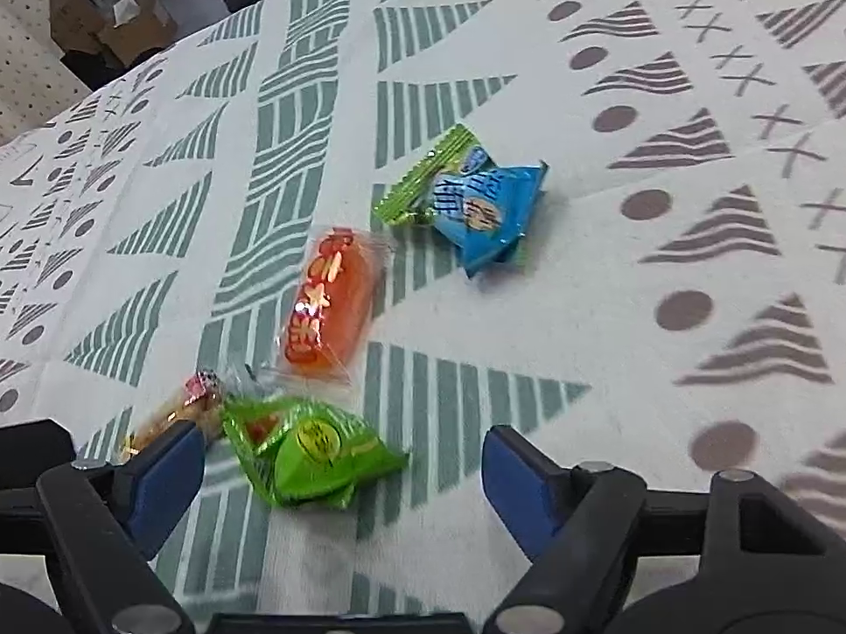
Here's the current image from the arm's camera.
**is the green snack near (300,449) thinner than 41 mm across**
Yes.

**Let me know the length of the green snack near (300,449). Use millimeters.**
Measured along its longest side, the green snack near (300,449) is about 51 mm.

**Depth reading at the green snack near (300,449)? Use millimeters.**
The green snack near (300,449) is at a depth of 175 mm.

